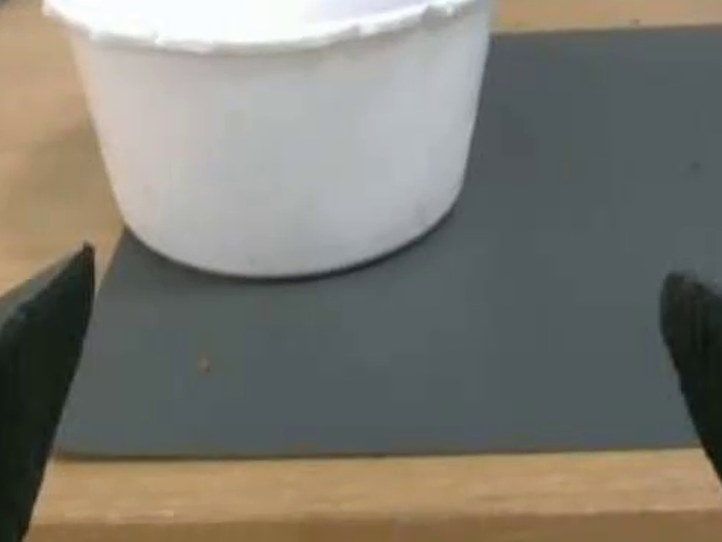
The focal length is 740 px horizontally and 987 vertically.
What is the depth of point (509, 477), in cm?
26.4
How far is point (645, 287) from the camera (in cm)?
33.4
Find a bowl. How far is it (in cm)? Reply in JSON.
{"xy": [280, 88], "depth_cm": 29.1}
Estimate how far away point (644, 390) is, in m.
0.287
